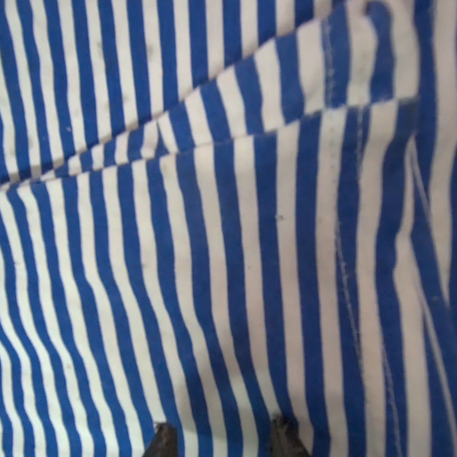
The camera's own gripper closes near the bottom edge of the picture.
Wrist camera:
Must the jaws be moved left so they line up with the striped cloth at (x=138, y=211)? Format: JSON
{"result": true}

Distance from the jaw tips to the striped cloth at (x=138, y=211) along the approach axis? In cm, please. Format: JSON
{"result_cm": 3.2}

